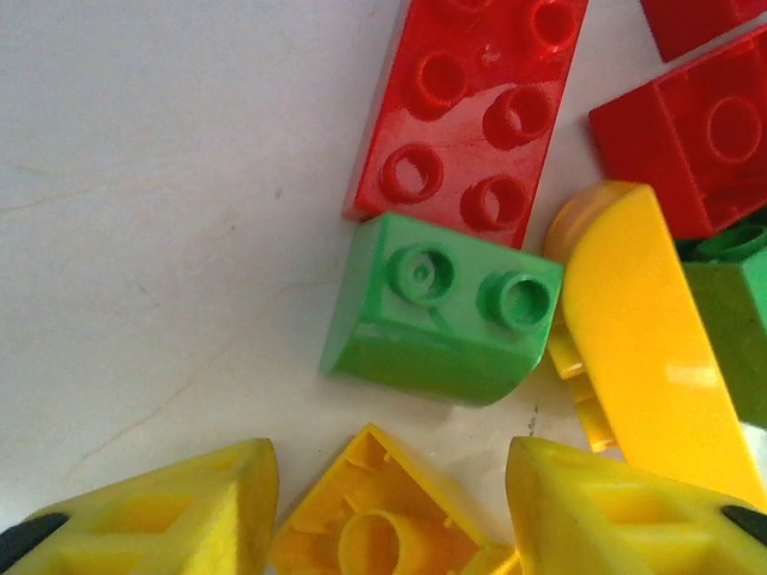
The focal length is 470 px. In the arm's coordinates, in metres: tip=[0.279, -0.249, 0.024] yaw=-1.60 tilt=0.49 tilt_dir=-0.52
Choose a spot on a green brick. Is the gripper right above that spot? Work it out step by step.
Green brick: at (444, 312)
Where the gripper would land: (392, 462)
Offset right in the image ~ 0.002 m
Offset up in the image ~ 0.032 m
Image right, in the arm's axes = (cos(yaw), sin(yaw)) = (cos(-1.60), sin(-1.60)) = (-0.029, -1.000)
Image up, in the arm's axes = (-sin(yaw), cos(yaw)) = (1.000, -0.029)
Move = offset right * image right + offset up * image up = 0.002 * (-0.029, -1.000) + 0.032 * (1.000, -0.029) = (0.032, -0.003) m
New position = tip + move = (0.279, -0.249) + (0.032, -0.003) = (0.311, -0.252) m
Length of the move = sqrt(0.032**2 + (-0.003)**2) = 0.032 m
Lined up (within 0.02 m)? 0.032 >= 0.02, so no
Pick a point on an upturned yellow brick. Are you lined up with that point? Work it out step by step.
Upturned yellow brick: at (384, 521)
Where the gripper would land: (392, 462)
Offset right in the image ~ -0.004 m
Offset up in the image ~ -0.006 m
Image right, in the arm's axes = (cos(yaw), sin(yaw)) = (cos(-1.60), sin(-1.60)) = (-0.029, -1.000)
Image up, in the arm's axes = (-sin(yaw), cos(yaw)) = (1.000, -0.029)
Move = offset right * image right + offset up * image up = -0.004 * (-0.029, -1.000) + (-0.006) * (1.000, -0.029) = (-0.006, 0.004) m
New position = tip + move = (0.279, -0.249) + (-0.006, 0.004) = (0.273, -0.245) m
Length of the move = sqrt((-0.006)**2 + 0.004**2) = 0.007 m
Lined up (within 0.02 m)? 0.007 < 0.02, so yes
